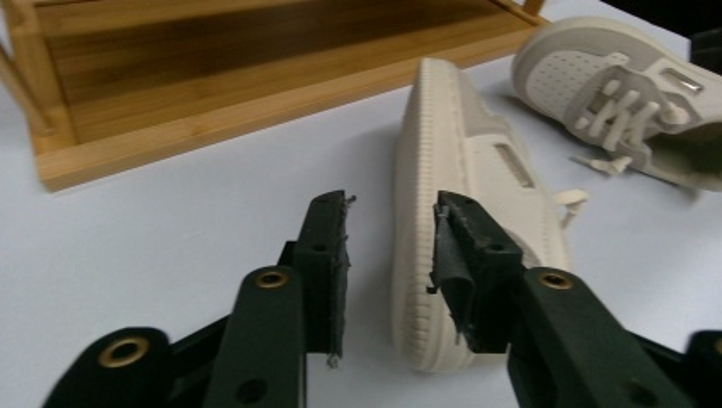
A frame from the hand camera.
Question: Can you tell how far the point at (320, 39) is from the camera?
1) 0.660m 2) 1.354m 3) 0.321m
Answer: 3)

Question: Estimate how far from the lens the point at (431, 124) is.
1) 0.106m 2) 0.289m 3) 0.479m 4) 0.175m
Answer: 4)

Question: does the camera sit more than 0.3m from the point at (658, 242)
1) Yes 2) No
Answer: 2)

